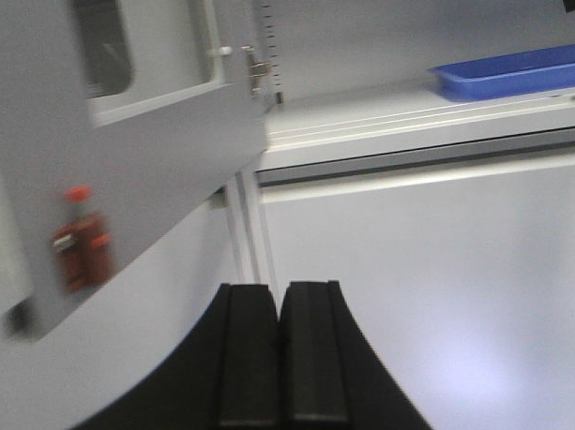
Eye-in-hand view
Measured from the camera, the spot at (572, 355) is 0.696 m away.
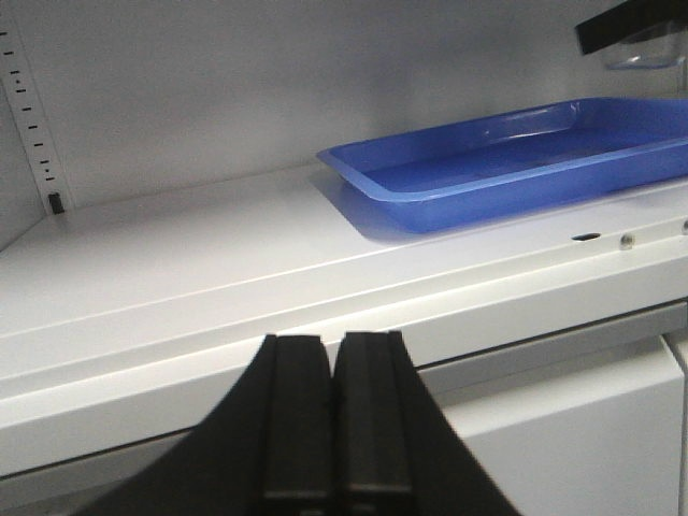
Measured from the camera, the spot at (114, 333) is 0.276 m away.
